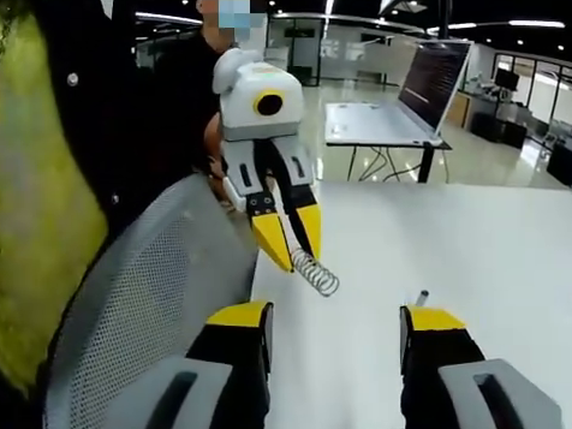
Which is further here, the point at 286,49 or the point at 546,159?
the point at 286,49

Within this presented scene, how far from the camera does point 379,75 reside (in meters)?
4.754

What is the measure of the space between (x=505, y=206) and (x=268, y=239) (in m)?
0.682

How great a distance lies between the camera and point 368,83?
193.14 inches

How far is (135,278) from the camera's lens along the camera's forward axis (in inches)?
8.94

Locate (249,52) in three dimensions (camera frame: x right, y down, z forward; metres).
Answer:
(-0.041, -0.152, 0.207)

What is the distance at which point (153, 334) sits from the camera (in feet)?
0.733

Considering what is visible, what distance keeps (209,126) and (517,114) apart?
559.8 centimetres

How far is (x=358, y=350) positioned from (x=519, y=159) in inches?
184.81

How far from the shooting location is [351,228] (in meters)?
0.474

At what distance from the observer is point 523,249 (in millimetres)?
366

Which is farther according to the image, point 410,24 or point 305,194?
point 410,24

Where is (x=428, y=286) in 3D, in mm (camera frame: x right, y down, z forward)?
(216, 118, 342)

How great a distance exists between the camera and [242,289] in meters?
0.371

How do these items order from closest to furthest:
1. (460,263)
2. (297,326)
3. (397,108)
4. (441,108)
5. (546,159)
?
(297,326), (460,263), (441,108), (397,108), (546,159)

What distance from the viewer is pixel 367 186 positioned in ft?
1.984

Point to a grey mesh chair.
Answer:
(142, 301)

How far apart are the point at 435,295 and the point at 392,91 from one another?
565.2 centimetres
